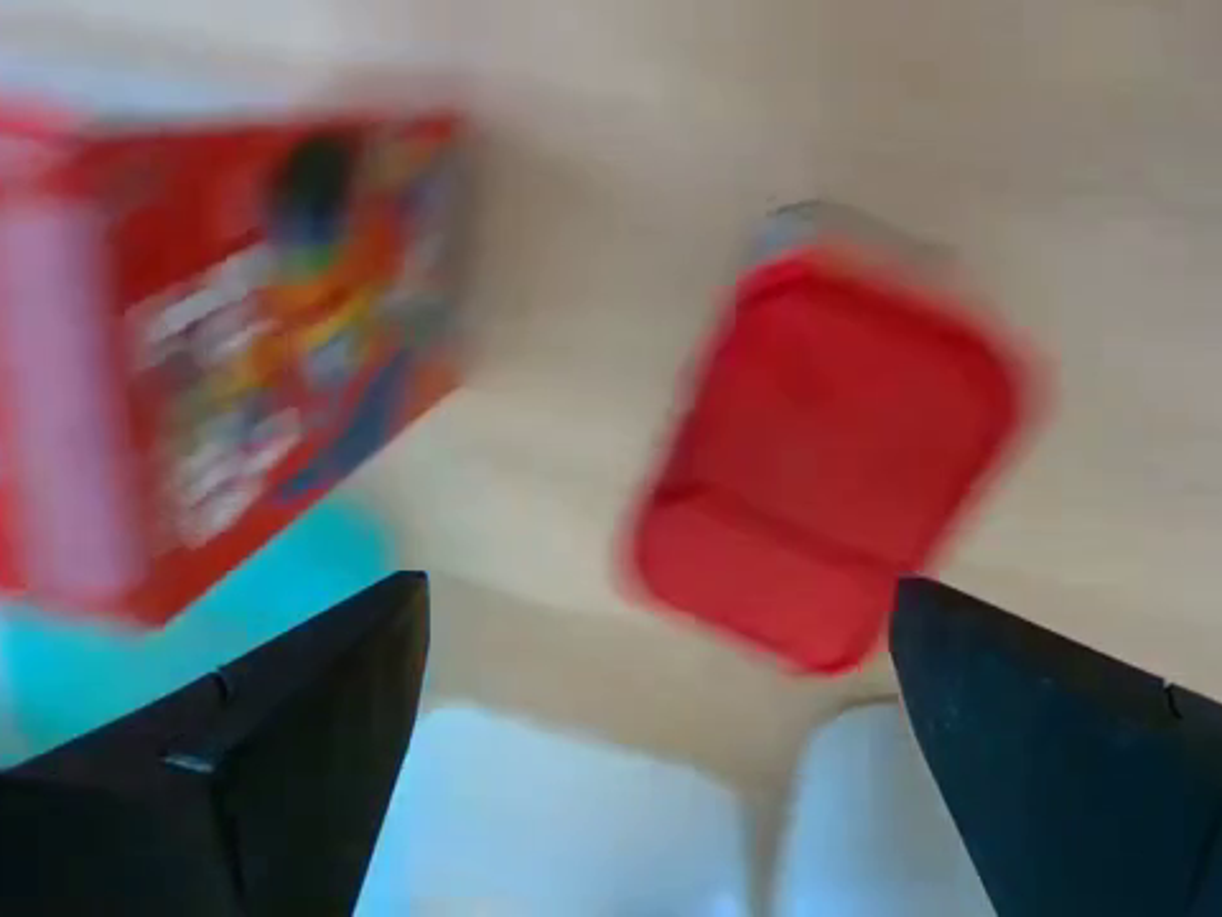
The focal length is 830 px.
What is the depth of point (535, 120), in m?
0.20
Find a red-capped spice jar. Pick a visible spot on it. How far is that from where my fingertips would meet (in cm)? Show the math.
Where the fingertips would meet: pixel (656, 611), depth ≈ 11.0 cm
Red-capped spice jar: pixel (828, 464), depth ≈ 12.6 cm
Ahead = object depth - fingertip depth = 12.6 - 11.0 = 1.6 cm
Right of the fingertips ≈ 2.8 cm
Down from the fingertips ≈ -1.9 cm
Distance = √(ahead² + right² + down²) = √(1.6² + 2.8² + (-1.9)²) = 3.7 cm
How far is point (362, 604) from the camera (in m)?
0.09
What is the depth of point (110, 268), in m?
0.10
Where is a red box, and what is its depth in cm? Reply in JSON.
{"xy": [141, 332], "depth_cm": 11.1}
